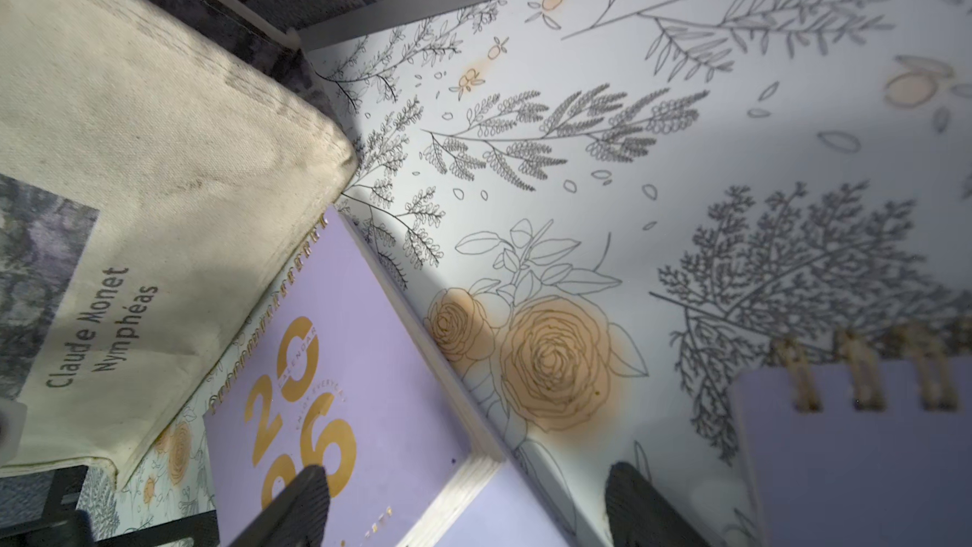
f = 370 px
Tell me whether the lilac cover at (411,439) sits left of the fingers.
Options: Yes | No
Yes

How far should I advance the hand so its fingertips are level with the lilac cover at (411,439)?
2.6 centimeters

